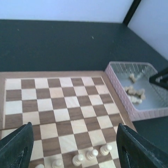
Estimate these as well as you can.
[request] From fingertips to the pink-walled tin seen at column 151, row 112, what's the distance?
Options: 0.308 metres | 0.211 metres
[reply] 0.308 metres
